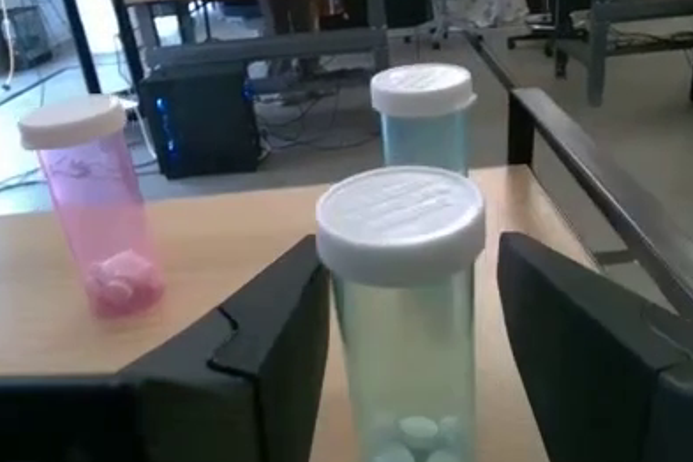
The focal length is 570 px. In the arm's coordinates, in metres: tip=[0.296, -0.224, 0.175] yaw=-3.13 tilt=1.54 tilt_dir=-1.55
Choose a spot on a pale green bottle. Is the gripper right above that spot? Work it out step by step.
Pale green bottle: at (401, 263)
Going straight down, the gripper lands at: (424, 254)
Gap right in the image ≈ -0.004 m
Gap up in the image ≈ -0.021 m
Image right, in the arm's axes = (cos(yaw), sin(yaw)) = (cos(-3.13), sin(-3.13)) = (-1.000, -0.012)
Image up, in the arm's axes = (-sin(yaw), cos(yaw)) = (0.012, -1.000)
Move = gap right × image right + gap up × image up = -0.004 × (-1.000, -0.012) + (-0.021) × (0.012, -1.000) = (0.004, 0.021) m
Target = tip + move = (0.296, -0.224) + (0.004, 0.021) = (0.300, -0.203) m
Distance to move = √(0.004² + 0.021²) = 0.021 m
Lined up (within 0.02 m)? 0.021 ≥ 0.02, so no
